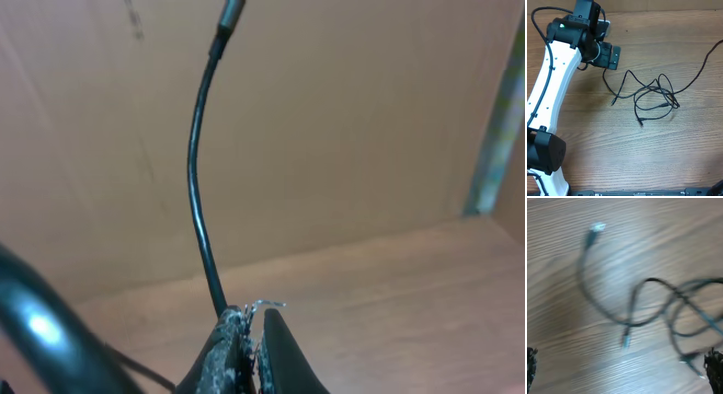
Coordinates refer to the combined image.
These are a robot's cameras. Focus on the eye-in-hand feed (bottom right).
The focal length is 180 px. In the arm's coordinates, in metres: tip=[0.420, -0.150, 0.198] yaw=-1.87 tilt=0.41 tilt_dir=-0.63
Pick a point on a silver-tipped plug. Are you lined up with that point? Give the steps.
Silver-tipped plug: pixel (596, 228)
Spot straight below the gripper: (606, 307)
Gap right in the picture ≈ -0.016 m
Gap up in the picture ≈ 0.129 m
Picture right, in the arm's axes = (cos(yaw), sin(yaw)) = (cos(-1.87), sin(-1.87)) = (-0.295, -0.956)
Picture up, in the arm's axes = (-sin(yaw), cos(yaw)) = (0.956, -0.295)
Move = gap right · picture right + gap up · picture up = -0.016 · (-0.295, -0.956) + 0.129 · (0.956, -0.295) = (0.128, -0.023) m
New position = tip + move = (0.420, -0.150) + (0.128, -0.023) = (0.548, -0.173) m
Length of the move = √(0.128² + (-0.023)²) = 0.130 m
Lined up (within 0.02 m)? 0.130 ≥ 0.02, so no
